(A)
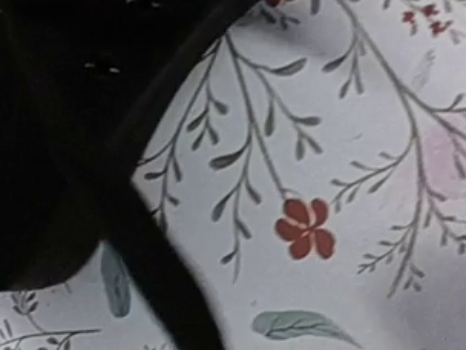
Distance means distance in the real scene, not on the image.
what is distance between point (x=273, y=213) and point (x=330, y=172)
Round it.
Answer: 0.02 m
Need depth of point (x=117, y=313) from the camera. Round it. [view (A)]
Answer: 0.18 m
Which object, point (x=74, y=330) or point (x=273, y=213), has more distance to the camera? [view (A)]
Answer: Point (x=74, y=330)
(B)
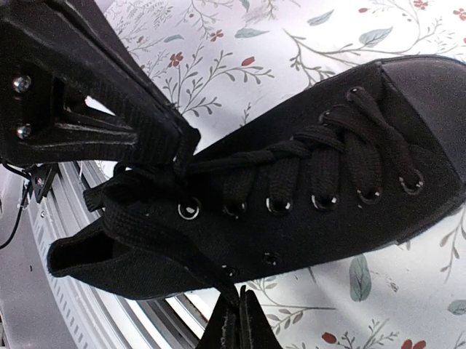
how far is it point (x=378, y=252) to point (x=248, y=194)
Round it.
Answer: 0.08 m
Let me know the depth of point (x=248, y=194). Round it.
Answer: 0.09 m
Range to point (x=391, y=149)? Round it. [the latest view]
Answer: 0.07 m
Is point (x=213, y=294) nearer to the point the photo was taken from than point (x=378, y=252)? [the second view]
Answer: No
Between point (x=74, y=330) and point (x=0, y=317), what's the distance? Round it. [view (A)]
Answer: 0.05 m
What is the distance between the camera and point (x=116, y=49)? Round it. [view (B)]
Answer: 0.07 m
